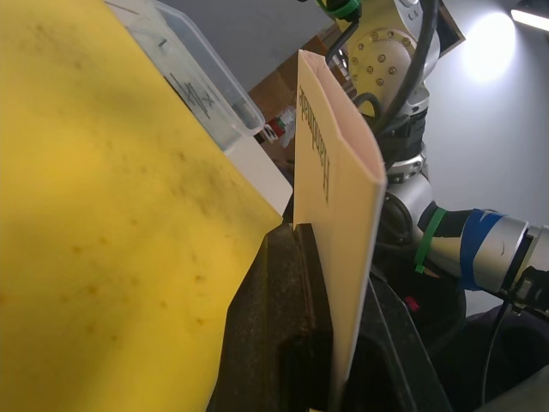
Along the camera's viewing axis, the surface at [130, 277] is 0.199 m out.
Depth-wise, of the surface at [192, 213] and the surface at [57, 366], the nearer is the surface at [57, 366].
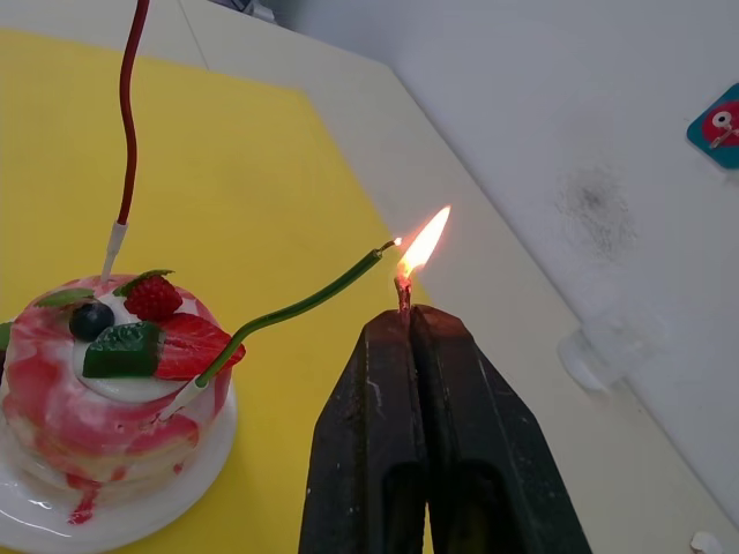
Along the camera's viewing axis, the surface at [606, 401] is 0.510 m out.
Depth-wise, of the surface at [359, 359] and the surface at [390, 196], the nearer is the surface at [359, 359].
